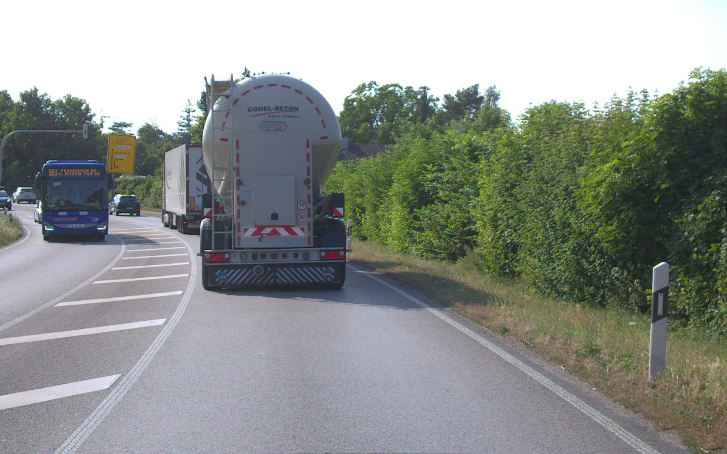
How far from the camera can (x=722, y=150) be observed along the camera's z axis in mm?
17330

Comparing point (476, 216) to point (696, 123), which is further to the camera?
point (476, 216)

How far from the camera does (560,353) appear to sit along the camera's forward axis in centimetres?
1283

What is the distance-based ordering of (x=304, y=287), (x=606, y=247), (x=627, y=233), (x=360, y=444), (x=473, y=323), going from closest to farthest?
1. (x=360, y=444)
2. (x=473, y=323)
3. (x=627, y=233)
4. (x=606, y=247)
5. (x=304, y=287)

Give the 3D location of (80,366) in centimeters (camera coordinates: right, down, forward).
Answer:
(-263, 134, 1213)

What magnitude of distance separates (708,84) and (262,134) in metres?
7.89

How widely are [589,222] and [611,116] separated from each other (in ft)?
13.4

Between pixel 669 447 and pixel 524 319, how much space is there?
801 cm

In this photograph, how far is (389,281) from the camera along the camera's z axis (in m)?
25.1

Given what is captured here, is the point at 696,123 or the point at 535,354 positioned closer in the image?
the point at 535,354

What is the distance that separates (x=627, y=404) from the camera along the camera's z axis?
9933 millimetres

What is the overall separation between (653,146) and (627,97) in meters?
2.68

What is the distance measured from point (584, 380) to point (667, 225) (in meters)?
6.67

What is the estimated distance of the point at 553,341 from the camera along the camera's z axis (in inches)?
545

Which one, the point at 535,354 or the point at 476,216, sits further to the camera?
the point at 476,216

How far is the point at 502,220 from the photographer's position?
2755cm

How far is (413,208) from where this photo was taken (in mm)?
36469

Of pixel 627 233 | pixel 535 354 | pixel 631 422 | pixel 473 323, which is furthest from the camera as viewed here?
pixel 627 233

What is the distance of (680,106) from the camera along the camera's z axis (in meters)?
17.5

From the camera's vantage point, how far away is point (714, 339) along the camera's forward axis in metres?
15.3

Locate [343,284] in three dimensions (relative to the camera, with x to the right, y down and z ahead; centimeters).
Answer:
(-29, 105, 2201)

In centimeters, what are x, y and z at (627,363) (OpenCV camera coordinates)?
(244, 129, 1190)

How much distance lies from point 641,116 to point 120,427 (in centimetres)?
1125
